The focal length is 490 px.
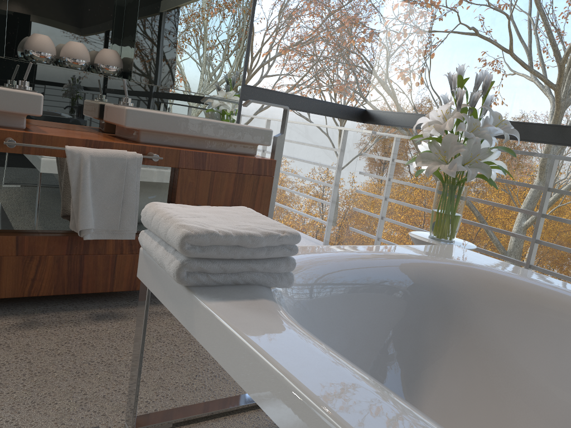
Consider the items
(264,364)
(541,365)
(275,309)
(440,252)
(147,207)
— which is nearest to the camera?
(264,364)

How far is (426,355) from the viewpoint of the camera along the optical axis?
1.61 meters

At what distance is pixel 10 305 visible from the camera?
6.57 ft

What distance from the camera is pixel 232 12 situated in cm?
268

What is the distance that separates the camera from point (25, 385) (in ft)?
4.85

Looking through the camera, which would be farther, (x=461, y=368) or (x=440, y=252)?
(x=440, y=252)

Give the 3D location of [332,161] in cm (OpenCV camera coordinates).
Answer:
(55, -56, 588)

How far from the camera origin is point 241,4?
270cm

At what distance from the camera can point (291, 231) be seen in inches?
46.1

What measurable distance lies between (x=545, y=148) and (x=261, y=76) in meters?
15.1

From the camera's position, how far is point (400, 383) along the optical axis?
1.55 meters

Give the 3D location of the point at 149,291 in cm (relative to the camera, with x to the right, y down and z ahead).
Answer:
(-35, 21, 126)

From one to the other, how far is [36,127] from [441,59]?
4.27 meters

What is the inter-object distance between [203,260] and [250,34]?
203 cm

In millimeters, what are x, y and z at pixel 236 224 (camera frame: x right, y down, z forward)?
(-115, 36, 1162)

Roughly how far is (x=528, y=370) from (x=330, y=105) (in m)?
2.10

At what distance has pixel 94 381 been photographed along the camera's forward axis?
156 centimetres

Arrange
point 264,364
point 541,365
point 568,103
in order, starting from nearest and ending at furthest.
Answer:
point 264,364, point 541,365, point 568,103

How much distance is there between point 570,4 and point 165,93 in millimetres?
19124

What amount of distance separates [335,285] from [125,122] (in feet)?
3.92

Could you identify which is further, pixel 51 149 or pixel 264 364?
pixel 51 149

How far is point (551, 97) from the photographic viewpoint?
49.3ft

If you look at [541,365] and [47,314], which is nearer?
[541,365]
